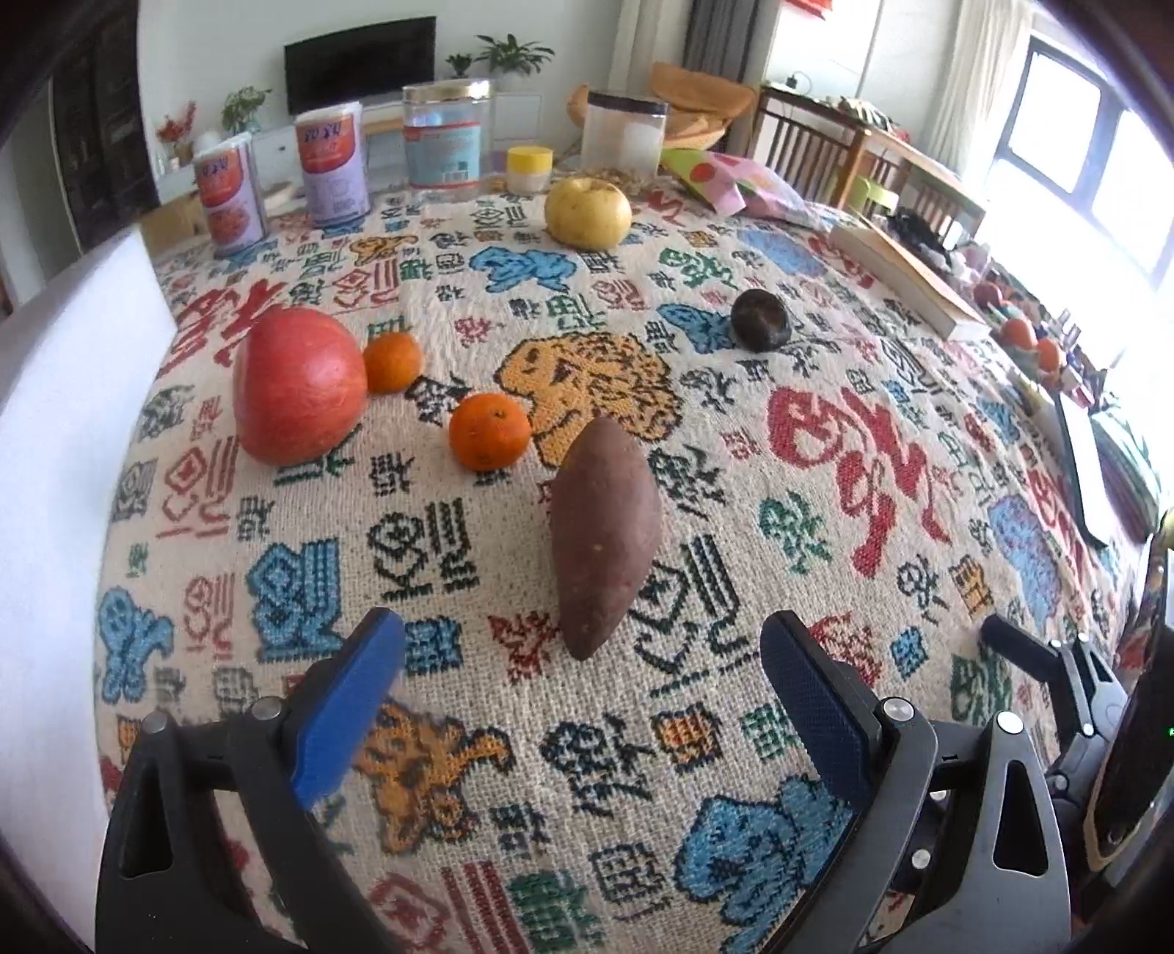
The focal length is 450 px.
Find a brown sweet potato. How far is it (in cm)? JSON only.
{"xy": [602, 529], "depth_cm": 14.1}
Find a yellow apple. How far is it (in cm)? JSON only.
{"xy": [587, 211], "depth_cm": 28.1}
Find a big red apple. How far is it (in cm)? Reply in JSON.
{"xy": [298, 384], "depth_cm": 14.1}
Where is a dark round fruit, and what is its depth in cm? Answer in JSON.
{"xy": [762, 320], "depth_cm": 24.8}
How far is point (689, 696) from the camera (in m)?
0.140
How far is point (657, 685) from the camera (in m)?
0.142
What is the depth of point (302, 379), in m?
0.142
